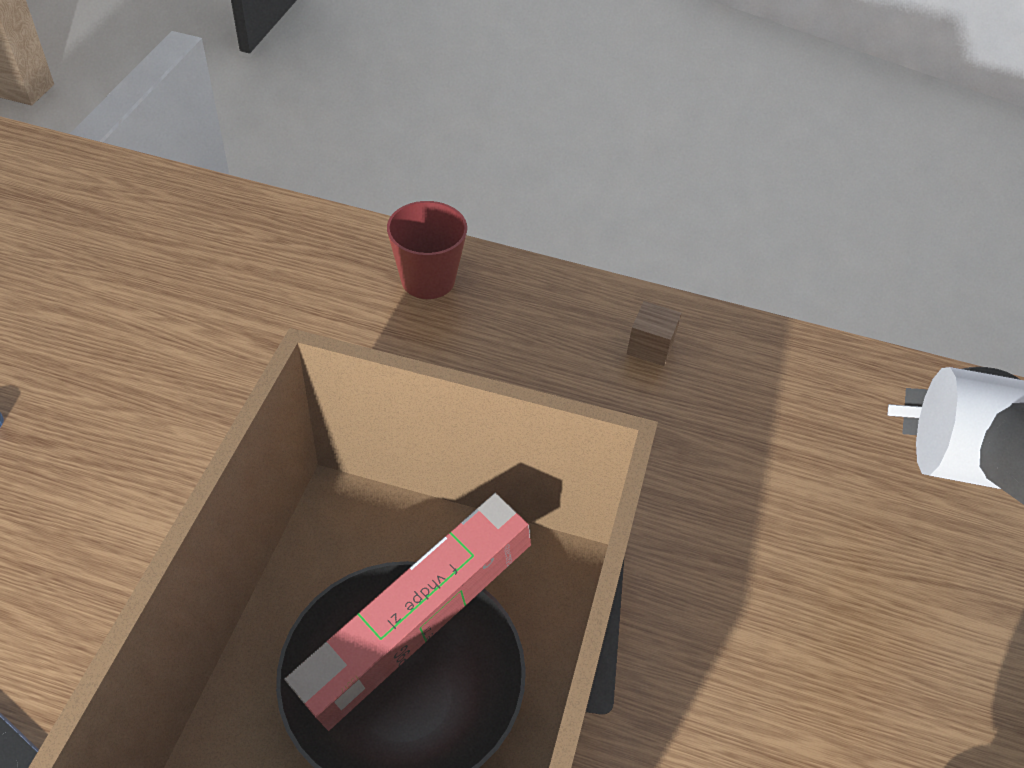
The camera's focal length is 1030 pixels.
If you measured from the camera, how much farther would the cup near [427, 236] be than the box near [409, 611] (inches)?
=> about 13.4 inches
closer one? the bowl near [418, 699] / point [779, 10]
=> the bowl near [418, 699]
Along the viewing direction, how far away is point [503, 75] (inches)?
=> about 106.6 inches
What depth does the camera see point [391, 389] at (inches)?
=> about 32.3 inches
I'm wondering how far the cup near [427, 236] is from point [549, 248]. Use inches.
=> about 47.9 inches
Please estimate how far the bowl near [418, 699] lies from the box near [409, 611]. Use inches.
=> about 3.5 inches
